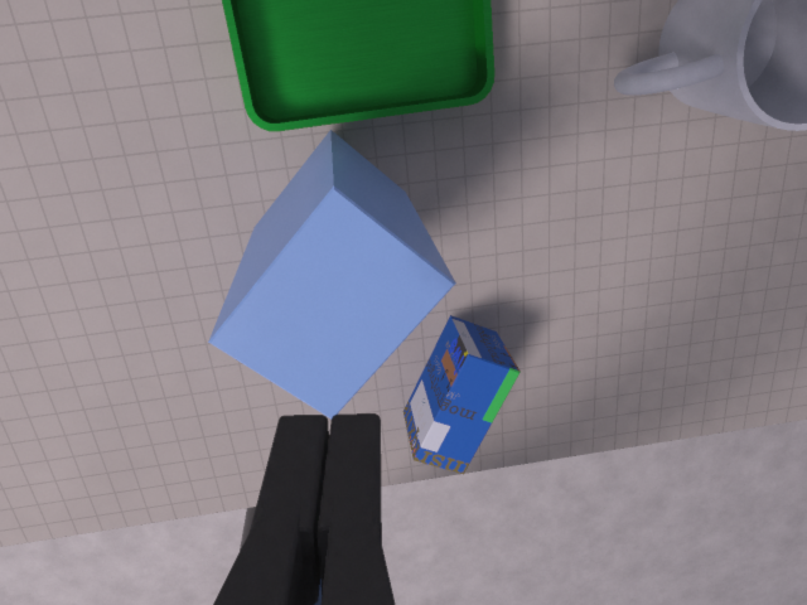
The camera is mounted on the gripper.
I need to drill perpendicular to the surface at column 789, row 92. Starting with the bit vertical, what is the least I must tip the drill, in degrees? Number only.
87
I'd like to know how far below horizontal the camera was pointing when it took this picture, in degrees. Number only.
66
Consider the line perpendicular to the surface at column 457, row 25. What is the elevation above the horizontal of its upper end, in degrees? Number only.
90
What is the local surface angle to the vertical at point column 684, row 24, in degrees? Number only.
3
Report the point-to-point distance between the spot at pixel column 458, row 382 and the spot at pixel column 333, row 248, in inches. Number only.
6.3
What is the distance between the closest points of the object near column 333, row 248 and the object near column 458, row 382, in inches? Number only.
2.9
